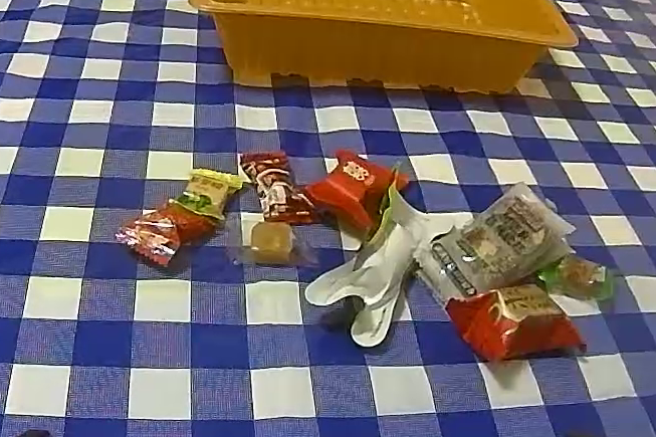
Question: Edge to edge, how wide is the red packet at (515, 319)?
[a] 113 mm
[b] 19 mm
[c] 62 mm
[d] 34 mm
Answer: d

Question: How long would the red packet at (515, 319) be if I held it up to a ruler?
[a] 53 mm
[b] 29 mm
Answer: a

